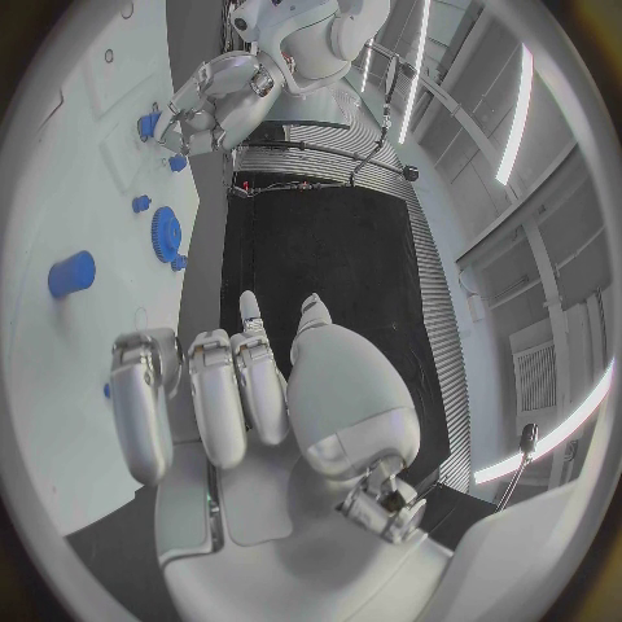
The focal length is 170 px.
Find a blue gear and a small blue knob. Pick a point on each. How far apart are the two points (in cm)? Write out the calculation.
Blue gear: at (165, 227), depth ≈ 17.2 cm
Small blue knob: at (178, 162), depth ≈ 17.8 cm
Offset in the image plane ≈ 8.6 cm
Depth offset = 17.8 - 17.2 = 0.6 cm
Distance = sqrt(offset in the image plane^2 + depth offset^2) = sqrt(8.6^2 + 0.6^2) = 8.6 cm
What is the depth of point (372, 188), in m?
1.31
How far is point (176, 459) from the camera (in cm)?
18.2
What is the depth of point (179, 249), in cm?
23.6
